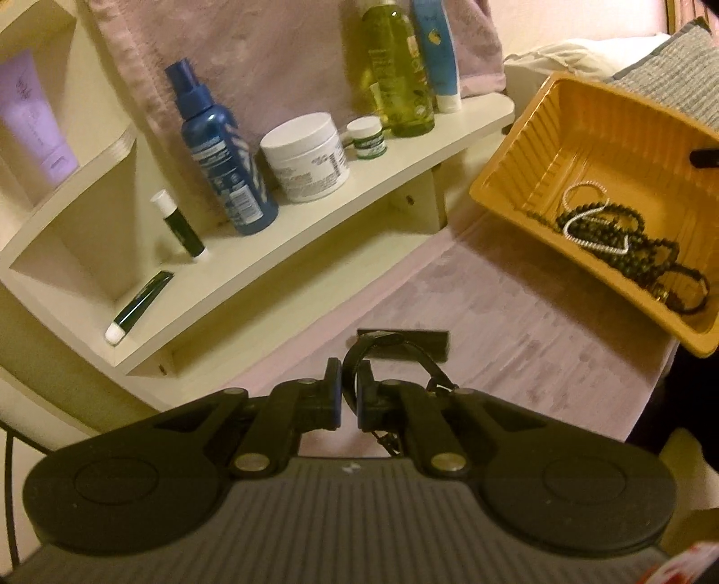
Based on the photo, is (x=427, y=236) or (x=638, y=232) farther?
(x=427, y=236)

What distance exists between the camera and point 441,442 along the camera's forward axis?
0.220 feet

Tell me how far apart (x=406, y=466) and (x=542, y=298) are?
9.43 inches

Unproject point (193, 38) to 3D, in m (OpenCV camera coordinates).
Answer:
(-0.119, -0.185, 0.184)

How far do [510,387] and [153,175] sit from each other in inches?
12.63

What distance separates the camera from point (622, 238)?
0.743ft

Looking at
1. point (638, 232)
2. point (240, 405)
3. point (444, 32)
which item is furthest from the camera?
point (444, 32)

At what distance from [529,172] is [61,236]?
45.0cm

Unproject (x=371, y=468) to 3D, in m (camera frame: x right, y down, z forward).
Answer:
(0.004, 0.036, 0.060)

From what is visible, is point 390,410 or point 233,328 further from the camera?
point 233,328

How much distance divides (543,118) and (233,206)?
31.6 cm

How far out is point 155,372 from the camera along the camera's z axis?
0.890ft

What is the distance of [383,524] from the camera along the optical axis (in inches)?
1.74

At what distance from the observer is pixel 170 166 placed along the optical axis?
23.9cm

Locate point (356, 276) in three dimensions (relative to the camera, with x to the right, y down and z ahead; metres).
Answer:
(0.004, -0.008, 0.333)

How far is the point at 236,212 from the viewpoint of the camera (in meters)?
0.244

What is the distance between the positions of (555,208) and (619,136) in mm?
125

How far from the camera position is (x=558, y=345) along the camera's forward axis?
0.218 m

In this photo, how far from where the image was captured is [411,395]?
3.77 inches

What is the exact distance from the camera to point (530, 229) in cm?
24.3

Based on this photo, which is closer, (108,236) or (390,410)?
(390,410)

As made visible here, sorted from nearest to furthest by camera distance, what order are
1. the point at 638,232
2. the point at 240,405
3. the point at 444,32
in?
the point at 240,405 → the point at 638,232 → the point at 444,32

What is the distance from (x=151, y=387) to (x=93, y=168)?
19.1cm
